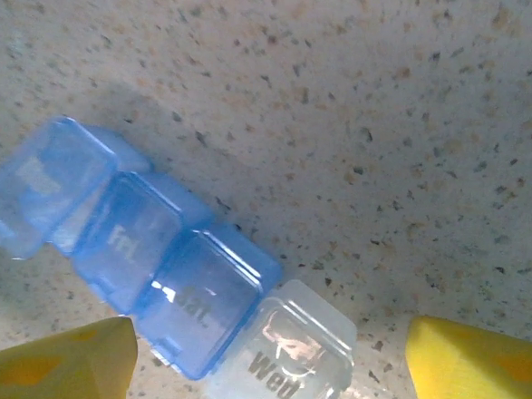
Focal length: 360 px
the translucent blue pill box located at [207, 287] distance from fingertips: 2.1 centimeters
